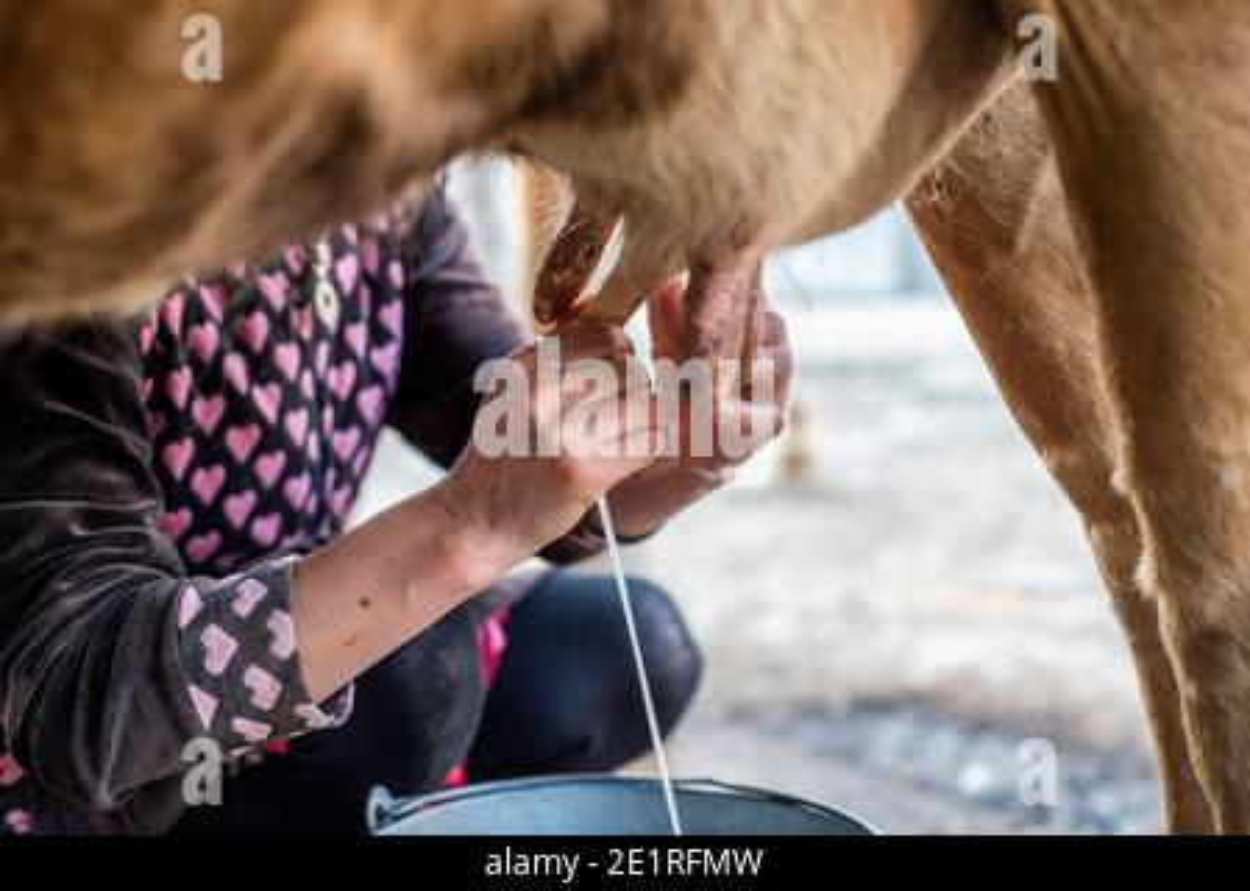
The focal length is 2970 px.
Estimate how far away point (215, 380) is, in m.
1.631
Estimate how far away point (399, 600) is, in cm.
147.5
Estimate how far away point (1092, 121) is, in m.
1.271
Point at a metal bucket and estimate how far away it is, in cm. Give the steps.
Pixel: (605, 811)
Edge pixels: (371, 811), (872, 833)
Span in the image = sqrt((872 - 371)^2 + (833 - 811)^2) = 501 px
Real span: about 29.0 cm
Distance = focal length * real span / span in the image = 2970 * 29.0 / 501 = 171.9 cm
